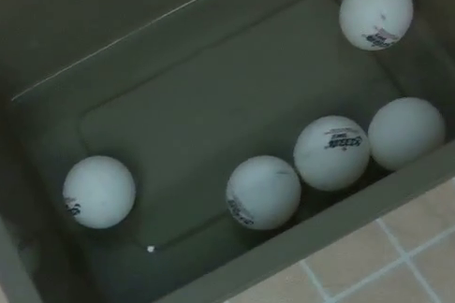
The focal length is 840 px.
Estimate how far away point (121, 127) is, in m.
0.501
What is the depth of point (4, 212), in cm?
40.8
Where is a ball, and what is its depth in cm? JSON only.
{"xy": [330, 154], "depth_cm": 44.2}
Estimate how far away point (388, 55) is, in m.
0.493
